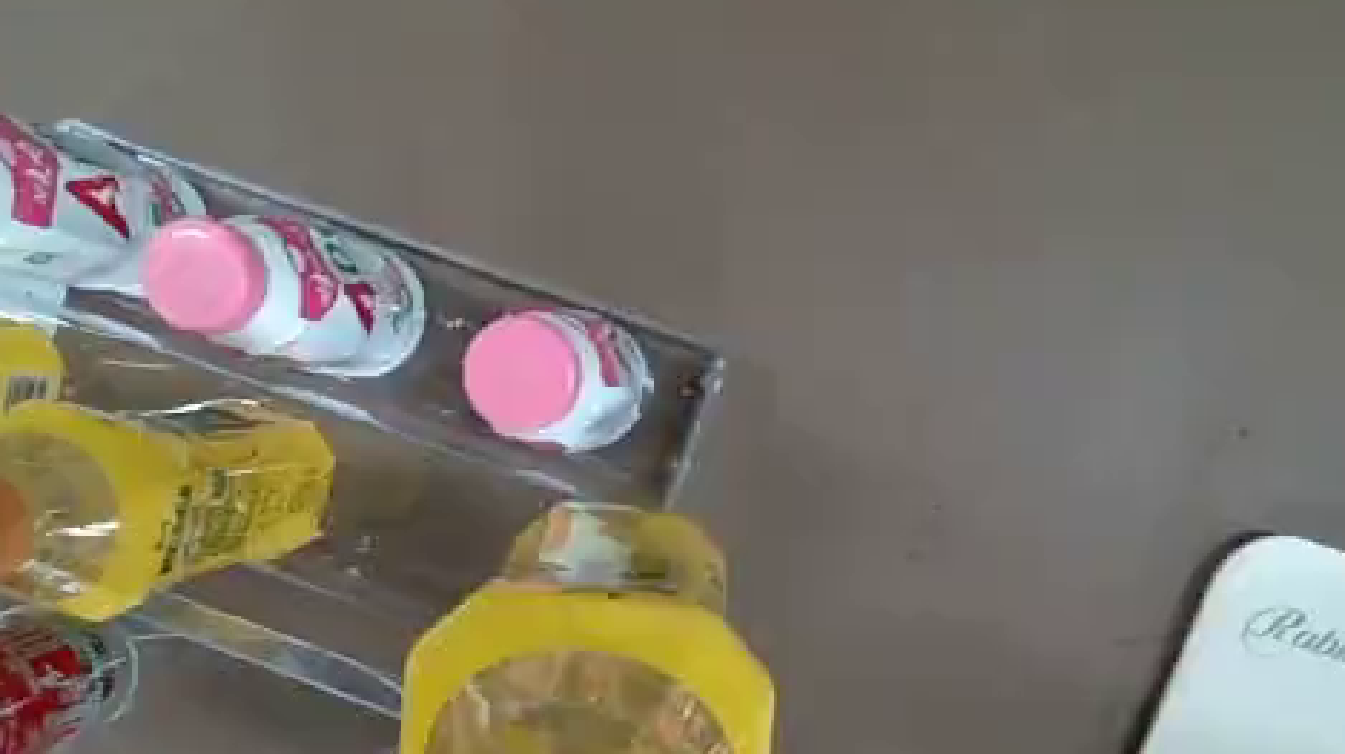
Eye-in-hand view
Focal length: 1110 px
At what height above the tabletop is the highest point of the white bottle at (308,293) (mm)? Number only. 197
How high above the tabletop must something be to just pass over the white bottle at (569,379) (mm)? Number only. 199
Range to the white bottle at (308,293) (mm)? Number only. 426
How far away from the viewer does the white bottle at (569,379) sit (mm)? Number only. 380
